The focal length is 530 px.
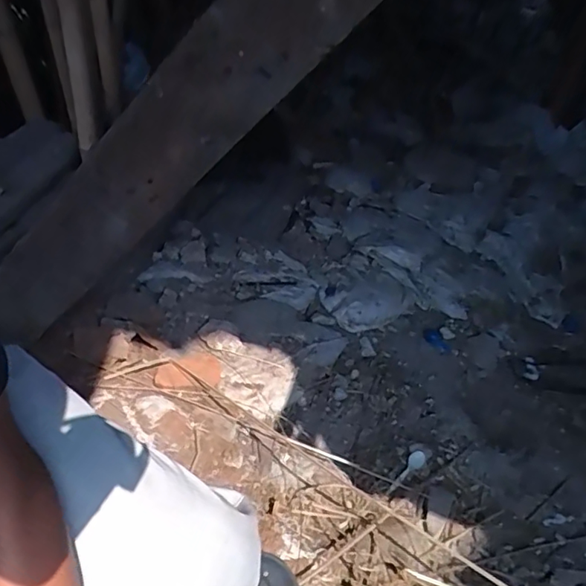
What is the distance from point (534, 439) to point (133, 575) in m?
1.399

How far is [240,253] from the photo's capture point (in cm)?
184.6

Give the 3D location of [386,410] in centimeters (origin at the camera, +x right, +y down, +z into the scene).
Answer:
(26.4, 33.1, 150.5)

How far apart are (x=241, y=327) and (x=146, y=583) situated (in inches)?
46.55

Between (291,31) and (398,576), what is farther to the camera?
(398,576)

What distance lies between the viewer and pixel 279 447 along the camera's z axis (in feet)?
4.394

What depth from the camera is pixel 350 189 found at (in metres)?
2.388

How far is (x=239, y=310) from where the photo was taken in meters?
1.625

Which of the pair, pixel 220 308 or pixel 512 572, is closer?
pixel 512 572

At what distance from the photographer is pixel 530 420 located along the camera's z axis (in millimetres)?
1559

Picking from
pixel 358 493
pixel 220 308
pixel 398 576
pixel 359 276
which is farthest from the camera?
pixel 359 276

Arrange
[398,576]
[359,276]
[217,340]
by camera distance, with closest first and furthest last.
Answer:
1. [398,576]
2. [217,340]
3. [359,276]

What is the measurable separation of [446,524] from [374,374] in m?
0.487

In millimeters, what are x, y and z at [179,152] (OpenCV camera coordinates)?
(-200, -248, 941)

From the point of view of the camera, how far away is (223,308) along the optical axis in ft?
5.329

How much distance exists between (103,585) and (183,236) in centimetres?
162.1

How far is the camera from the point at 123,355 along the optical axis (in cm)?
134.1

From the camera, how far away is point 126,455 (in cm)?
40.1

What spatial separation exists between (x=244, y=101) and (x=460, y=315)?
1.248m

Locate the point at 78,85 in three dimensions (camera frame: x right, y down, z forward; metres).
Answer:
(-0.681, -0.660, 1.690)

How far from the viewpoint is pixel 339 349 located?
5.352ft

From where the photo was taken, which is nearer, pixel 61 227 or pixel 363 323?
pixel 61 227

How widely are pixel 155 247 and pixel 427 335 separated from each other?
962 millimetres
